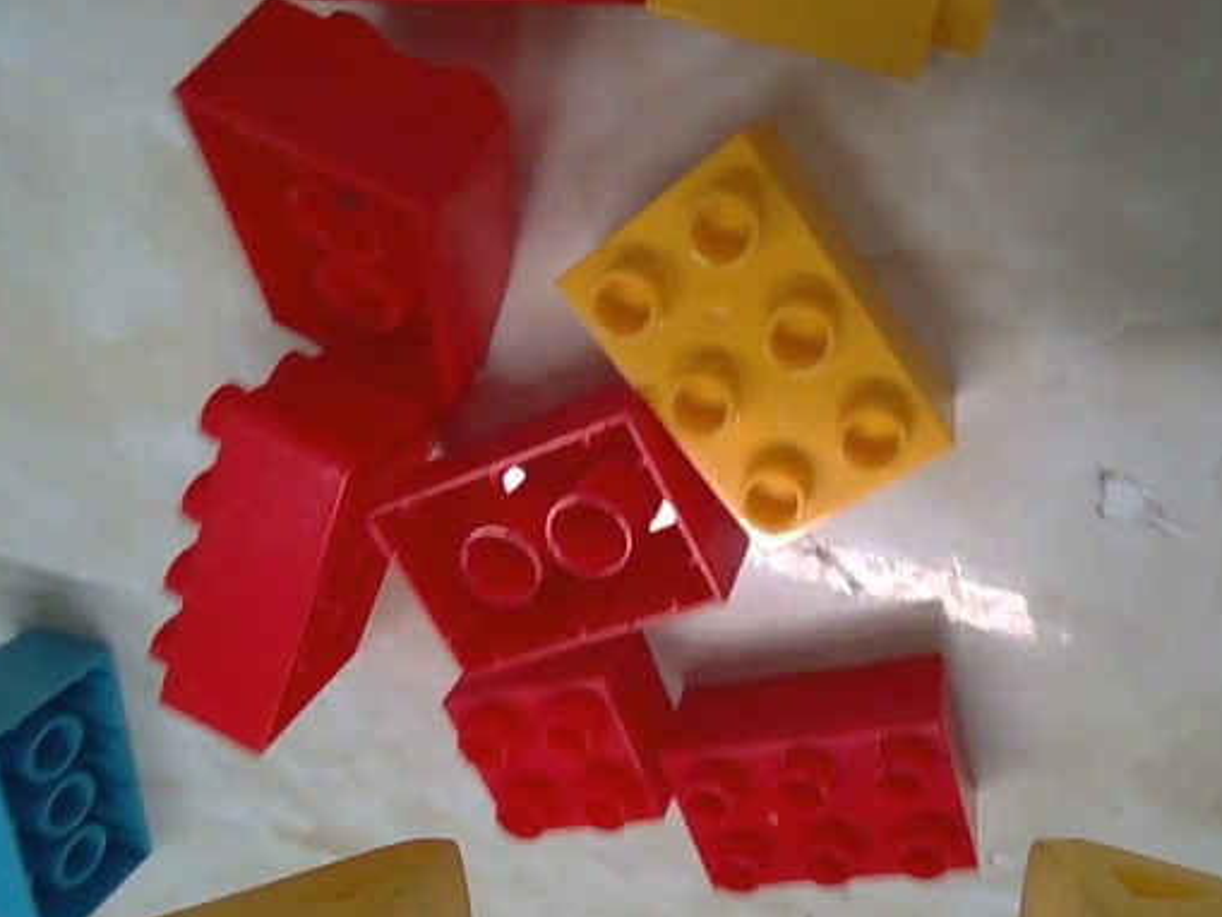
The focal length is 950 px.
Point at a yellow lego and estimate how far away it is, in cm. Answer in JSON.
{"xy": [731, 301], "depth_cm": 12.0}
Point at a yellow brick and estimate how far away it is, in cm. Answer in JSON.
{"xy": [860, 3], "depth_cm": 9.1}
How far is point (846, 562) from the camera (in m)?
0.156
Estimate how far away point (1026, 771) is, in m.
0.169
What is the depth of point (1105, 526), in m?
0.145
